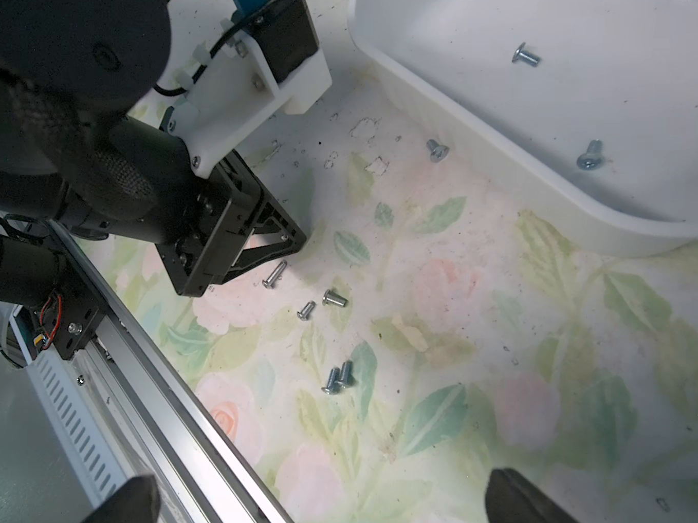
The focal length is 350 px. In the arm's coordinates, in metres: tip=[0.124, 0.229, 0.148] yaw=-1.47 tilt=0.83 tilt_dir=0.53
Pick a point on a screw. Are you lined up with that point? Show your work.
Screw: at (521, 55)
Where the gripper would land if lowered vertically: (407, 432)
Offset right in the image ≈ 0.094 m
Offset up in the image ≈ 0.232 m
Image right, in the arm's axes = (cos(yaw), sin(yaw)) = (cos(-1.47), sin(-1.47)) = (0.101, -0.995)
Image up, in the arm's axes = (-sin(yaw), cos(yaw)) = (0.995, 0.101)
Move = offset right × image right + offset up × image up = 0.094 × (0.101, -0.995) + 0.232 × (0.995, 0.101) = (0.240, -0.070) m
Goal = tip + move = (0.124, 0.229) + (0.240, -0.070) = (0.364, 0.159) m
Distance to move = √(0.240² + (-0.070)²) = 0.250 m
Lined up (within 0.02 m)? 0.250 ≥ 0.02, so no
